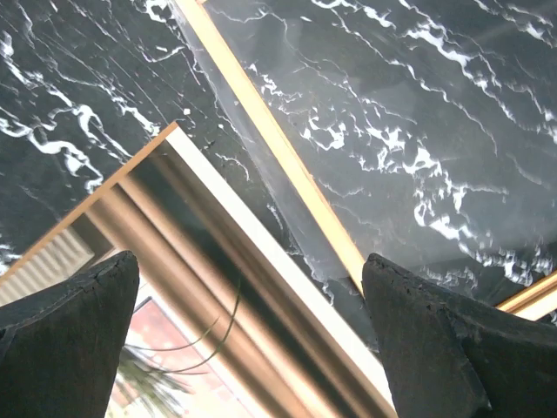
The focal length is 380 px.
Query: How far from the camera would you say point 410,367 is?
Options: 0.171 meters | 0.105 meters
Result: 0.105 meters
Query: Of point 309,194 and point 59,300, which lies nearer to the camera?
Options: point 59,300 | point 309,194
Result: point 59,300
Query: What distance is point 337,393 from the camera at?
Options: 0.598 meters | 1.533 meters | 0.374 meters | 0.958 meters
Result: 0.374 meters
Query: State how much farther from the camera point 155,270 is than point 407,280.
Options: 0.253 meters | 0.143 meters | 0.081 meters
Result: 0.253 meters
Query: Find the distance between point 425,105 and the camera.
Options: 0.366 meters | 1.541 meters | 0.751 meters
Result: 0.366 meters
